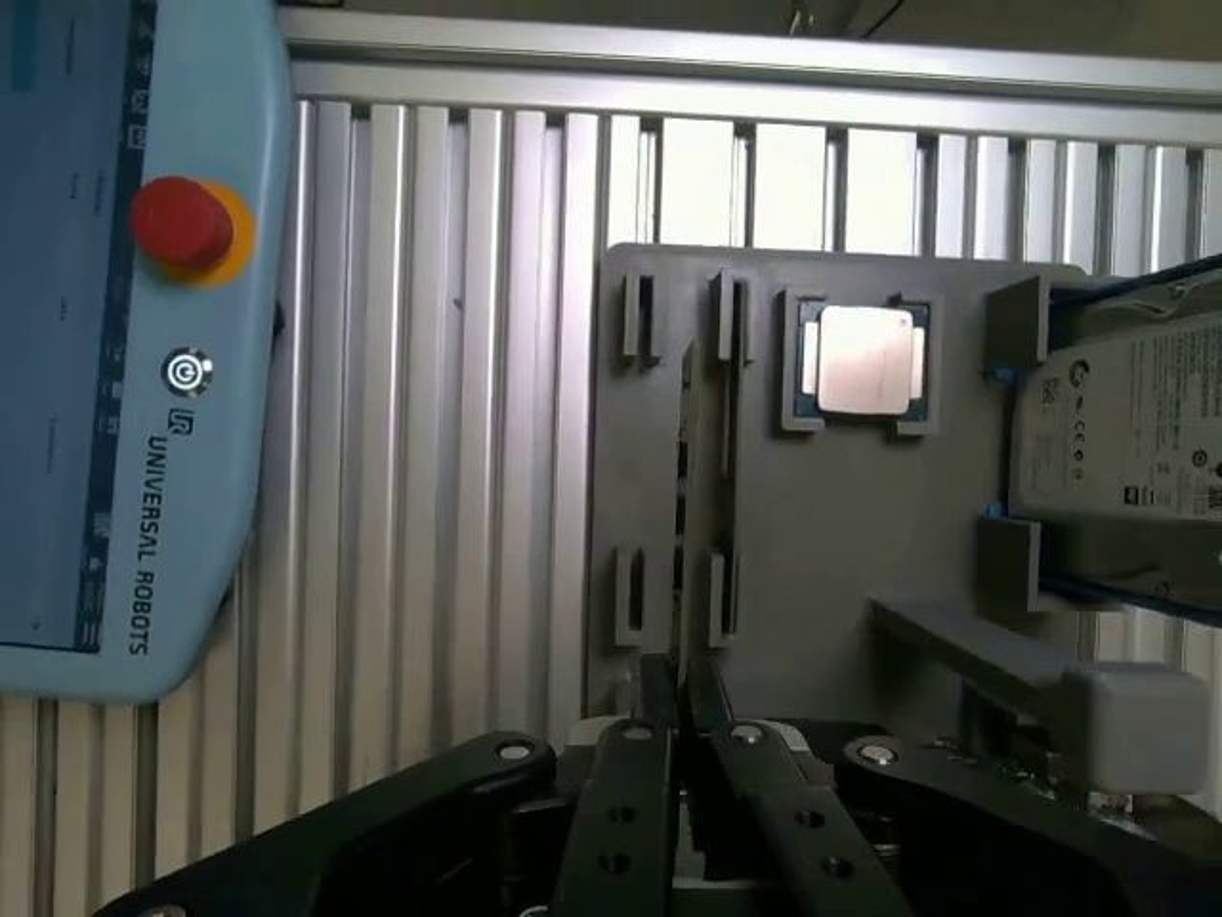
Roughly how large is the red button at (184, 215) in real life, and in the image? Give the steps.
Actual size ≈ 2.8 cm
Edges: (166, 263), (198, 183)
Apparent size = sqrt((198 - 166)^2 + (263 - 183)^2) = 86 px
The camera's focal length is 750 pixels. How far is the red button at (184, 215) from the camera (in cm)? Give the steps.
Depth = focal length * actual size / apparent size = 750 * 2.8 / 86 = 24.4 cm
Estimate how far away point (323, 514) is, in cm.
30.8
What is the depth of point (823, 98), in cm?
31.7
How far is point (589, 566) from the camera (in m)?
0.31
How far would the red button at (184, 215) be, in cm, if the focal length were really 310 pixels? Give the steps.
Depth = focal length * actual size / apparent size = 310 * 2.8 / 86 = 10.1 cm
